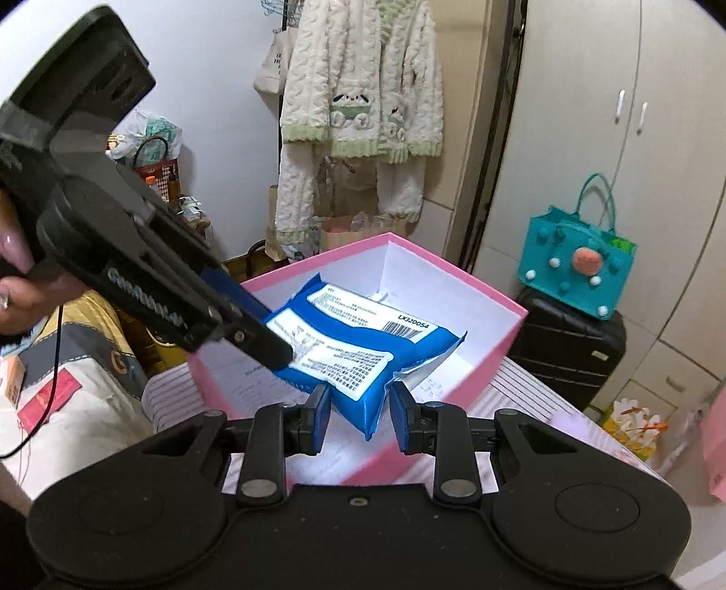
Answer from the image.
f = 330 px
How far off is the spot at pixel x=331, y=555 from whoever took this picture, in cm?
4.2
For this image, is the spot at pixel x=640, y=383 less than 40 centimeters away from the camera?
No
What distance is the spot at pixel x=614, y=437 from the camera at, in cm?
86.5
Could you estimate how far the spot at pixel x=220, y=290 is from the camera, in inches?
8.2
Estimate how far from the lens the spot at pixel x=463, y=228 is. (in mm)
1306
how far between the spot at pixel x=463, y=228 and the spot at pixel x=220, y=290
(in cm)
126.4
